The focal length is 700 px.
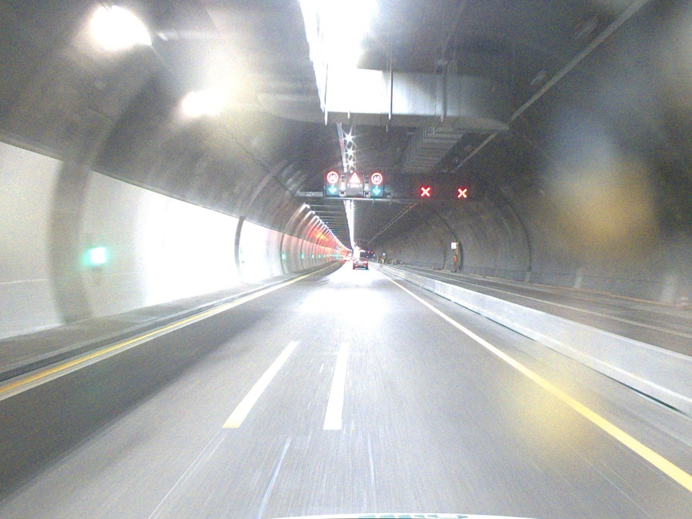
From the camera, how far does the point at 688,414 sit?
6831 mm

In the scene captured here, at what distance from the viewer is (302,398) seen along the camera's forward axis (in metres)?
7.54

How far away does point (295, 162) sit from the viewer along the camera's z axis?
3642cm

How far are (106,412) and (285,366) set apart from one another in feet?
10.7

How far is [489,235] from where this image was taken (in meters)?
55.9

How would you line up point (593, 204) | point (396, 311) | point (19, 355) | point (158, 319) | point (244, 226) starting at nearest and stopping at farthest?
point (19, 355) → point (158, 319) → point (396, 311) → point (593, 204) → point (244, 226)

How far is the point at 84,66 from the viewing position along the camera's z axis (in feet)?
40.2

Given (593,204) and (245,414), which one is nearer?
(245,414)

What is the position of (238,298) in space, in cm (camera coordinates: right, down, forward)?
(-381, 132, 2515)

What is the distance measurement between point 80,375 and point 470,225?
54159 millimetres

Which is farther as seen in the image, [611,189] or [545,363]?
[611,189]

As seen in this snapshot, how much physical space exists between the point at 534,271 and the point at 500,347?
32.1 metres

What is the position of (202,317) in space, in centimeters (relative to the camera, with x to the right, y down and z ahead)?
(-353, 135, 1741)

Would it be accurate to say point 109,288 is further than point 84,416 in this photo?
Yes

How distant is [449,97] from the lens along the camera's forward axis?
768 inches

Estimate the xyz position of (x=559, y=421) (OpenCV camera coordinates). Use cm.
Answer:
(204, 148, 660)

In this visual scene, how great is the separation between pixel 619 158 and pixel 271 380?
2005 centimetres

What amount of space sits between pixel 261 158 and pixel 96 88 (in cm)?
1632

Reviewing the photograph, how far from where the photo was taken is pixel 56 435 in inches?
238

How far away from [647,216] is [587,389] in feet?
64.0

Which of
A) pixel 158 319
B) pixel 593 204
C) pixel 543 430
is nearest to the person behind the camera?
pixel 543 430

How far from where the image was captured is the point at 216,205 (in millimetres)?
27502

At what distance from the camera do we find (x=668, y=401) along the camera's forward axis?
293 inches
